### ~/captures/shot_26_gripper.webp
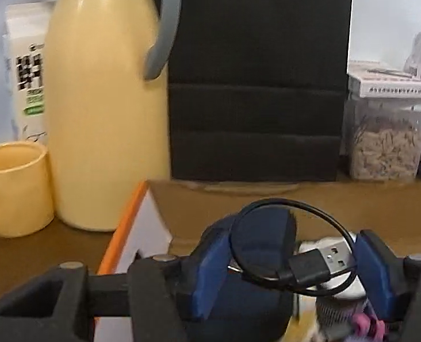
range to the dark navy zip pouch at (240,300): 224 mm
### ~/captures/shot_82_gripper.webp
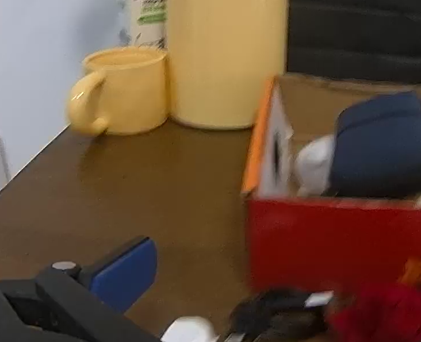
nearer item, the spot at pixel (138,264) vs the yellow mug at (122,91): the spot at pixel (138,264)
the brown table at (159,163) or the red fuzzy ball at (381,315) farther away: the brown table
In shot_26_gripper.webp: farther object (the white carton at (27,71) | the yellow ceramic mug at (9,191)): the white carton
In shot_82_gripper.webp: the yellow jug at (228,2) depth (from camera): 412 mm
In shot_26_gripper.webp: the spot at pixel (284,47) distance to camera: 521 mm
